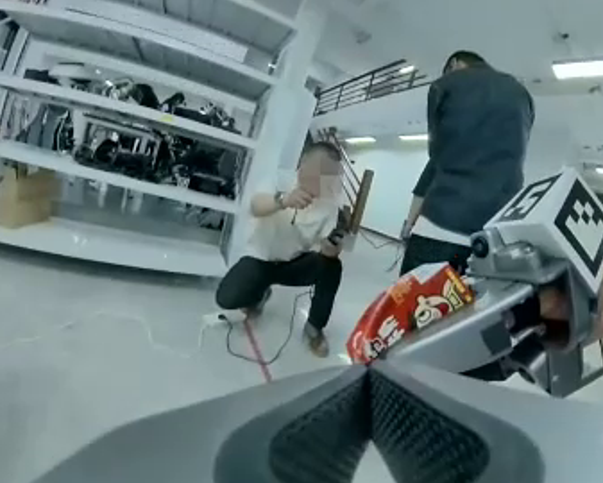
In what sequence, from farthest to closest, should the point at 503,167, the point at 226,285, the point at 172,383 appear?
the point at 226,285 → the point at 172,383 → the point at 503,167

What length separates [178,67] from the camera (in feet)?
5.365

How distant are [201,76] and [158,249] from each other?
4.064ft

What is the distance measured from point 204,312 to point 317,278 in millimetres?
681

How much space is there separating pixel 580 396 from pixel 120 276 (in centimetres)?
305.1

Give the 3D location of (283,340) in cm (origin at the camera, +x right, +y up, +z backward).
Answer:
(-10.8, -53.8, -144.3)

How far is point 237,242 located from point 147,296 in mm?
682

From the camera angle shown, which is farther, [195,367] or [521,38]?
[521,38]

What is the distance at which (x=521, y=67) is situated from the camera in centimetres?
191.8

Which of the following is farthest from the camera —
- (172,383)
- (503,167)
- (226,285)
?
(226,285)

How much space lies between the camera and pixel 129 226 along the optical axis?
2097mm

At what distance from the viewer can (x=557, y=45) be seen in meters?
1.377

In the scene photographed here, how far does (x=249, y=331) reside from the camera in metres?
1.460

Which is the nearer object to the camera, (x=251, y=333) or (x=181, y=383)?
(x=181, y=383)

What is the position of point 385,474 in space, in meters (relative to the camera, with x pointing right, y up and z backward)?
(0.230, -0.770, -0.692)

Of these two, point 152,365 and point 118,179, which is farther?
point 118,179

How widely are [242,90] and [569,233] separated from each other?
2148 millimetres

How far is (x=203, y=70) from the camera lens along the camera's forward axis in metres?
1.609

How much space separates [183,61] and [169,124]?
496 mm

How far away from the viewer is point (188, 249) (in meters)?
1.997

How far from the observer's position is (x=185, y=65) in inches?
62.49

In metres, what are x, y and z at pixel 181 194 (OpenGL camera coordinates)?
(-0.720, 0.273, -1.583)

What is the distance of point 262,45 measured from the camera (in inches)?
73.06
